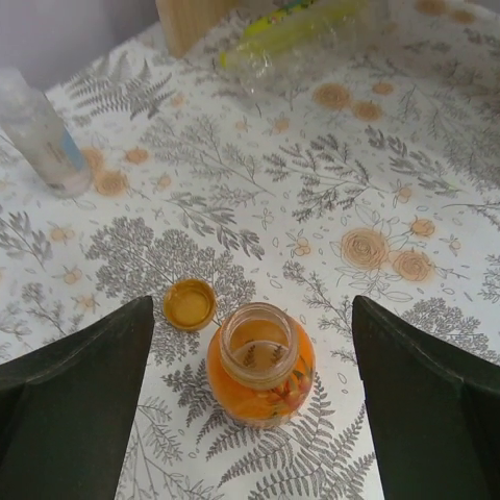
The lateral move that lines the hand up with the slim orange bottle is 0.5 cm to the right.
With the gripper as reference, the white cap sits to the left.
